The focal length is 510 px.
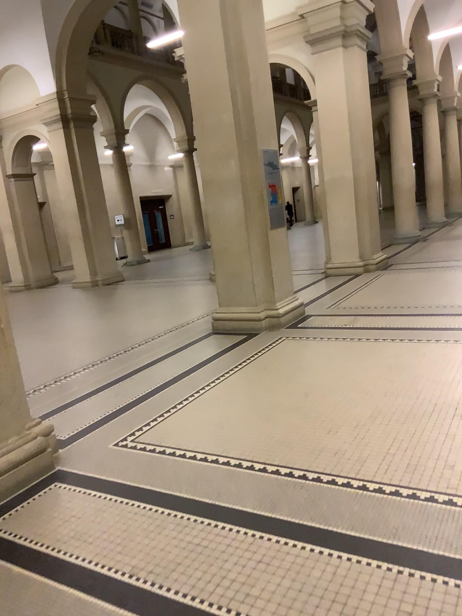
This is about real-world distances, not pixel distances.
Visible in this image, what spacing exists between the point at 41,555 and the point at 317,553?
49.1 inches

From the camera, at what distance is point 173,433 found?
3436mm

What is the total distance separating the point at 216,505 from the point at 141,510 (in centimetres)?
39

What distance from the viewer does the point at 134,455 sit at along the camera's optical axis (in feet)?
10.5

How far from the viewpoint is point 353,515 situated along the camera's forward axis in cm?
231

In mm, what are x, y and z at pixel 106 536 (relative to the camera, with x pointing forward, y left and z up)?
(2400, 583, -1107)

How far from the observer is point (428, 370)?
3957mm

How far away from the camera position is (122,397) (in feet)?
13.9

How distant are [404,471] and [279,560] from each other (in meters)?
0.87

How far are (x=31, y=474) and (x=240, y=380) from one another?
185 cm

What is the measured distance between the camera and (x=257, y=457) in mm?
2957

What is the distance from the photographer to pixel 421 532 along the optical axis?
2139mm

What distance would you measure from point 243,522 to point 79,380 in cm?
287

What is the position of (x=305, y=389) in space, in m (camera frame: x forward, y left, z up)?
(3.93, -0.58, -0.68)

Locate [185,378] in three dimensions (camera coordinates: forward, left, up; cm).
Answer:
(456, 40, -68)

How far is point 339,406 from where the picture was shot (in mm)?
3533

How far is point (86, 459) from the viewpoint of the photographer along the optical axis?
321 cm

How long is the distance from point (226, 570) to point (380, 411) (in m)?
1.68
